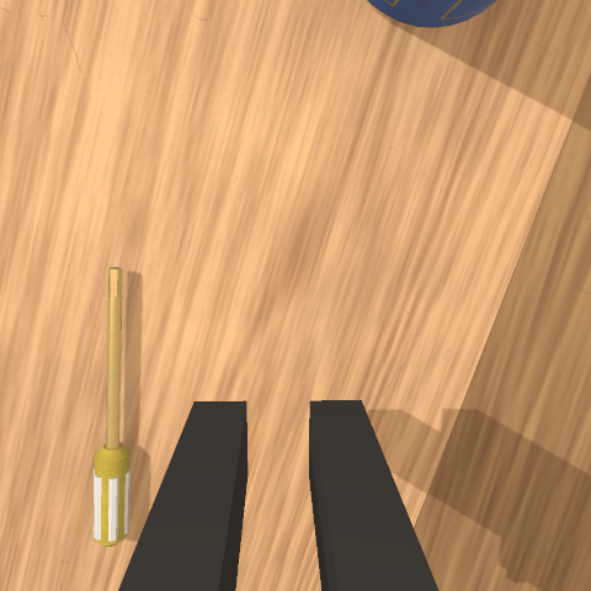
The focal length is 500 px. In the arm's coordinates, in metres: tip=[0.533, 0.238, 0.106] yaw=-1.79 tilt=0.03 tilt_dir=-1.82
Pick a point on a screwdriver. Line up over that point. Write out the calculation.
Screwdriver: at (115, 452)
Spot straight below the gripper: (272, 349)
Gap right in the picture ≈ -0.059 m
Gap up in the picture ≈ -0.037 m
Picture right, in the arm's axes = (cos(yaw), sin(yaw)) = (cos(-1.79), sin(-1.79)) = (-0.217, -0.976)
Picture up, in the arm's axes = (-sin(yaw), cos(yaw)) = (0.976, -0.217)
Move = gap right × picture right + gap up × picture up = -0.059 × (-0.217, -0.976) + (-0.037) × (0.976, -0.217) = (-0.023, 0.066) m
Target = tip + move = (0.533, 0.238) + (-0.023, 0.066) = (0.510, 0.304) m
Distance to move = √((-0.023)² + 0.066²) = 0.070 m
Lined up before the move (within 0.02 m)? 0.070 ≥ 0.02, so no
